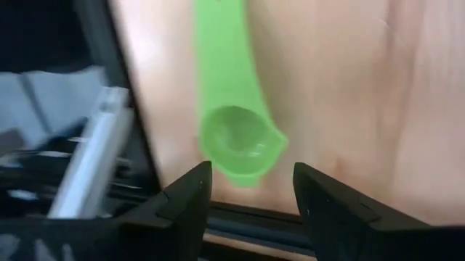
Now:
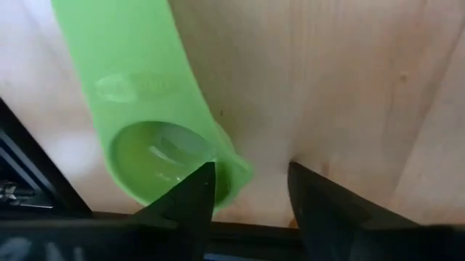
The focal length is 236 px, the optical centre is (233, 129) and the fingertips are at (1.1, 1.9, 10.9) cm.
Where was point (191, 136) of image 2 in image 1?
[249, 125]
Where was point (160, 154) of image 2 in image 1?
[223, 144]
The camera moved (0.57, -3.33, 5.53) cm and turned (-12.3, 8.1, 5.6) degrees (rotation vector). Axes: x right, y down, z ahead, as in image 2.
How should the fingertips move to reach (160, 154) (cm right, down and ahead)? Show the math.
Match in image 1: (223, 144)
Lens distortion: small
Without the rotation = (223, 144) rotated by (12.3, -8.1, -5.6) degrees = (188, 95)
Parallax in y = 95 - 154 = -59 px
Pixels from centre = 95 - 129 = -34 px
Depth = (focal length × move down - pixels from centre × move ahead) / parallax = (236 × (-3.33) - (-34) × 5.53) / (-59) = (-785.88 - (-188.02)) / (-59) = -597.86 / (-59) = 10.1 cm
Right of the camera = (x - centre x) × depth / focal length = (160 - 233) × 10.1 / 236 = -3.1 cm
Down from the camera = (y - centre y) × depth / focal length = (154 - 129) × 10.1 / 236 = 1.1 cm
Offset = (right, down, depth) - fingertips = (-3.1, 1.1, 10.1) - (1.1, 1.9, 10.9) = (-4.2, -0.8, -0.8) cm
If I closed now, would that point be between the fingertips? maybe
